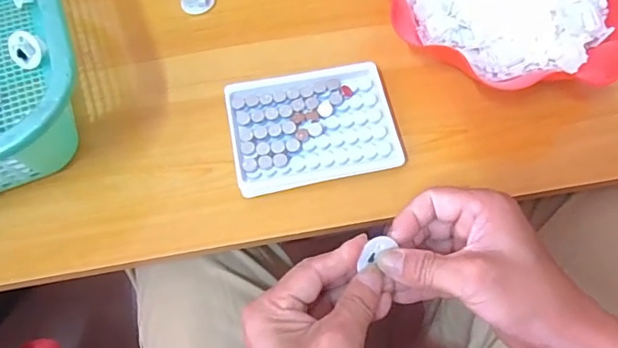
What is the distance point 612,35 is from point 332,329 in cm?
34.1

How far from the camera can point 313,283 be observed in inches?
12.00

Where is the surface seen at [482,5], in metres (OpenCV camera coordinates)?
(0.153, -0.149, 0.442)

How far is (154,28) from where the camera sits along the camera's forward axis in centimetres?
46.9

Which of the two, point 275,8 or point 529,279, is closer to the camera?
point 529,279

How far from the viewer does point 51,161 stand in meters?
0.392

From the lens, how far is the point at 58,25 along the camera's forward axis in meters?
0.341

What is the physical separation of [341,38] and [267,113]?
0.110m

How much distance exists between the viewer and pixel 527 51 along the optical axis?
0.420m

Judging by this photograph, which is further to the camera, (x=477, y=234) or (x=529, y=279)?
(x=477, y=234)

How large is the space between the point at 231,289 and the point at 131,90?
0.196 meters

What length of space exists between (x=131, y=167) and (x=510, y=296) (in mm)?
296

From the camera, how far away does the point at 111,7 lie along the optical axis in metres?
0.481

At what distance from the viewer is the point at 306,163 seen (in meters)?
0.395

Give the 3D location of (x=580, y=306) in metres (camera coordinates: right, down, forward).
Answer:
(0.152, 0.074, 0.290)

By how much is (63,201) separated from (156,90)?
122mm

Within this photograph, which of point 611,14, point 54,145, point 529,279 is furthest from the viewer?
point 611,14

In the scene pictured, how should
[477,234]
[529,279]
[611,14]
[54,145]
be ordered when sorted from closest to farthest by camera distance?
[529,279] → [477,234] → [54,145] → [611,14]

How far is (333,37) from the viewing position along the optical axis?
458 millimetres

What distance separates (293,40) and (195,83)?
3.91 inches

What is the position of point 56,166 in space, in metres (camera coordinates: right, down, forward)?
(-0.203, -0.006, 0.396)

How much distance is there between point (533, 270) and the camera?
28.9 cm

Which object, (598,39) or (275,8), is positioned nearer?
(598,39)
